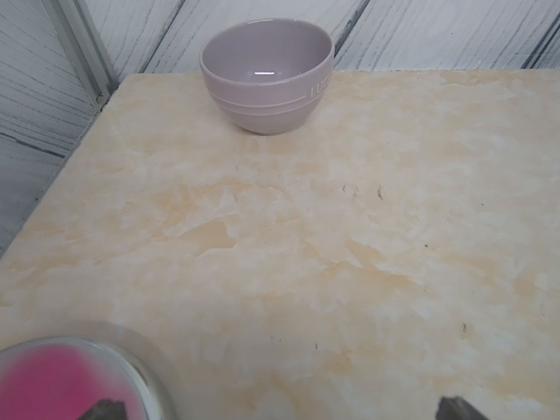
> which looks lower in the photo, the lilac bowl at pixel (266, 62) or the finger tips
the finger tips
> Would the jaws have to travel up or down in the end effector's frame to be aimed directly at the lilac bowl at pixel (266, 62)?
up
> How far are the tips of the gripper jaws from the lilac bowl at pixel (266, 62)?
29.1 cm
